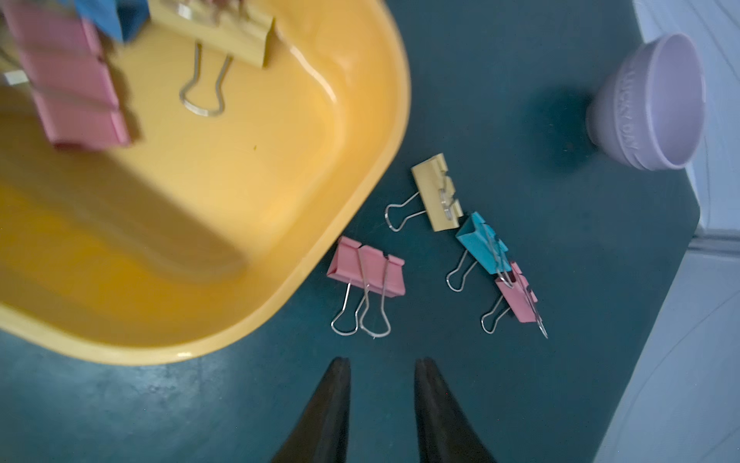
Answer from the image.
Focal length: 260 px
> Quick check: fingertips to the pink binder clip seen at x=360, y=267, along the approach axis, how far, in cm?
8.7
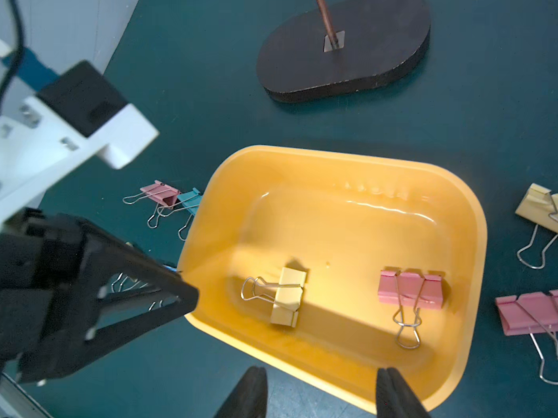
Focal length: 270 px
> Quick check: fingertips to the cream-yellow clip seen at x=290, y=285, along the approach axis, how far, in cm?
15.6
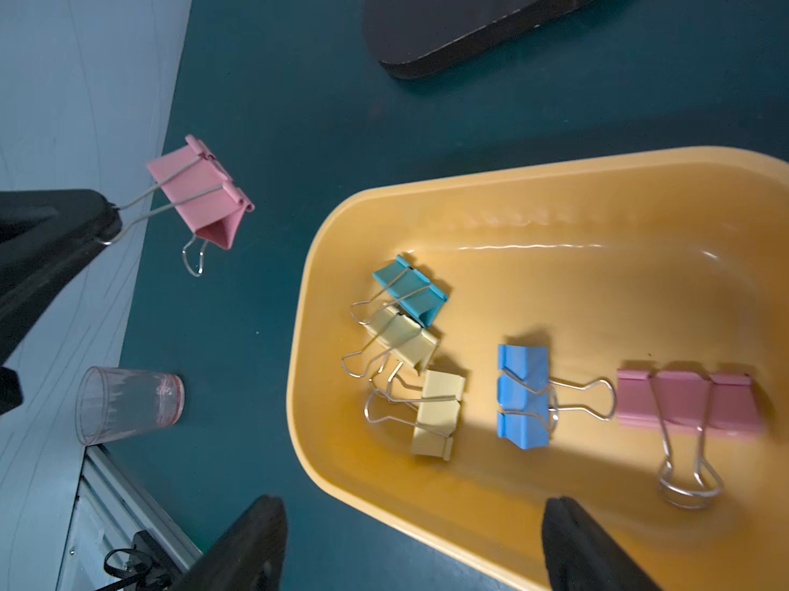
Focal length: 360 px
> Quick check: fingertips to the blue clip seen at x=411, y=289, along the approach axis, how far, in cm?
17.0
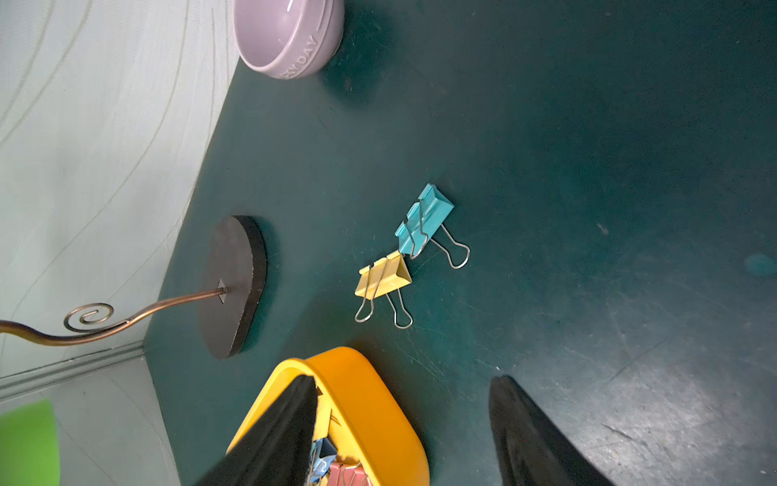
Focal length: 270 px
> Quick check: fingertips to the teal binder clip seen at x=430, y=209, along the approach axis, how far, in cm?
13.7
